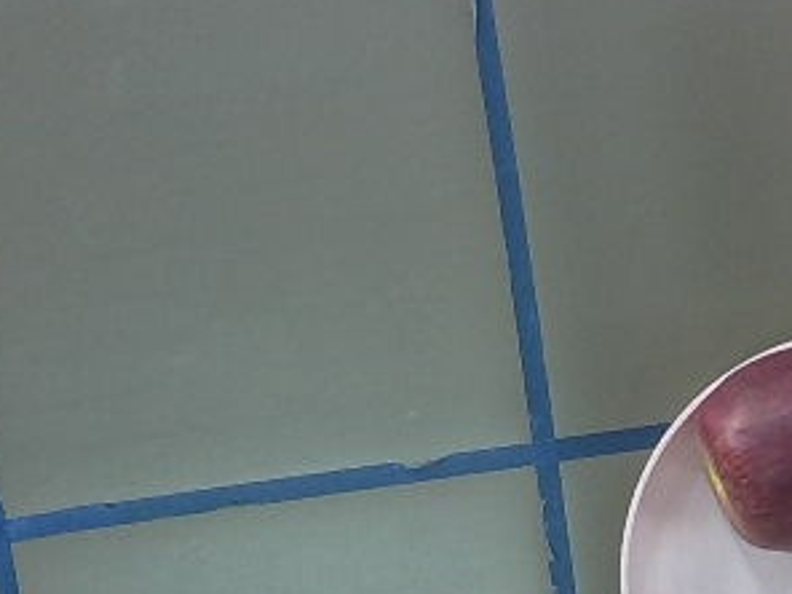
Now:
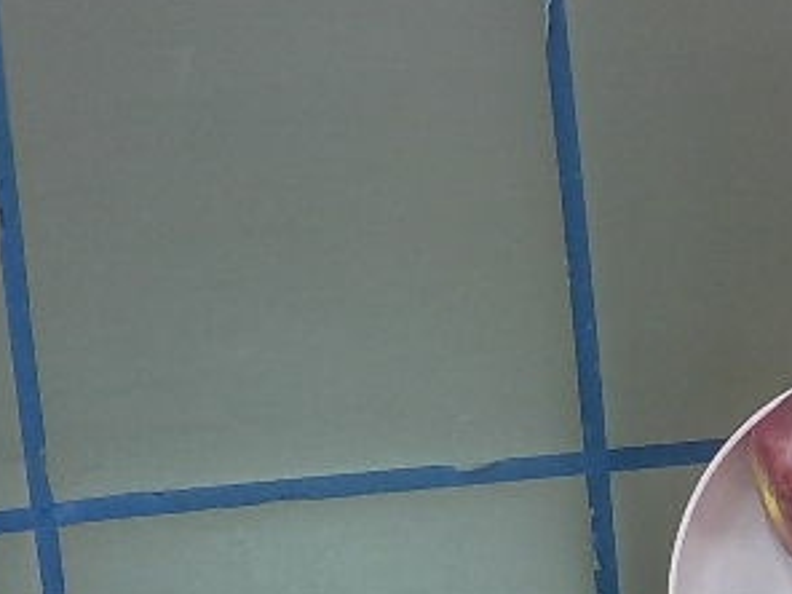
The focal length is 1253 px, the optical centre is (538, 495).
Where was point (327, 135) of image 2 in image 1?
[260, 139]
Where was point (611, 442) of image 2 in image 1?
[558, 432]
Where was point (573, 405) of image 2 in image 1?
[519, 396]
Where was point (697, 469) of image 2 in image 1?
[645, 454]
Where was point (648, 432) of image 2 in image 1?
[595, 419]
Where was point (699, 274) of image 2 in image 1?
[638, 259]
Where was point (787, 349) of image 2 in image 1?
[730, 330]
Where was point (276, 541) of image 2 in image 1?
[229, 547]
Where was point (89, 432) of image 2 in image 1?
[38, 447]
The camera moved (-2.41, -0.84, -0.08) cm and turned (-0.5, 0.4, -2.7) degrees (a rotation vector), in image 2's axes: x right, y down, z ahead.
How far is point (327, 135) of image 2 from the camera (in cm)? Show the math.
Match in image 1: (260, 139)
Lens distortion: small
With the camera's turn undone = (260, 139) rotated by (0.5, -0.4, 2.7) degrees = (268, 114)
Parallax in x = 268 - 327 = -59 px
Pixels from centre = 268 - 538 = -270 px
Depth = (focal length × move right - pixels from centre × move ahead) / parallax = (1253 × (-2.41) - (-270) × (-0.08)) / (-59) = (-3019.73 - 21.6) / (-59) = -3041.33 / (-59) = 51.5 cm
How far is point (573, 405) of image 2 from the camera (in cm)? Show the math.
Match in image 1: (519, 396)
Lens distortion: small
With the camera's turn undone = (519, 396) rotated by (0.5, -0.4, 2.7) degrees = (515, 384)
Parallax in x = 515 - 573 = -58 px
Pixels from centre = 515 - 538 = -23 px
Depth = (focal length × move right - pixels from centre × move ahead) / parallax = (1253 × (-2.41) - (-23) × (-0.08)) / (-58) = (-3019.73 - 1.84) / (-58) = -3021.57 / (-58) = 52.1 cm
